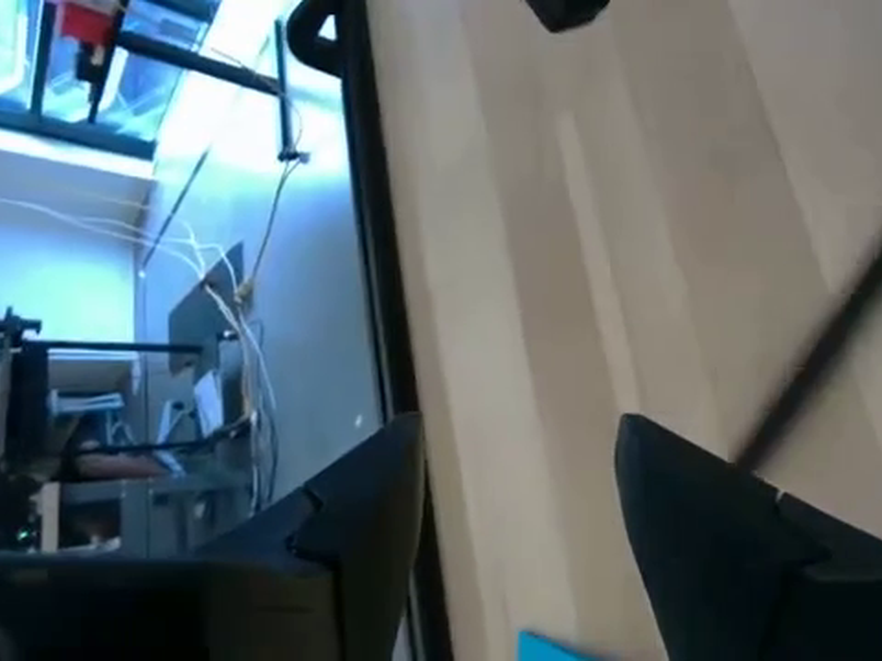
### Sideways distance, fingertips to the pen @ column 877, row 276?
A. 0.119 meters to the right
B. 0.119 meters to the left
A

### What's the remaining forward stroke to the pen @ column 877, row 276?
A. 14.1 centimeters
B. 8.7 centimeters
B

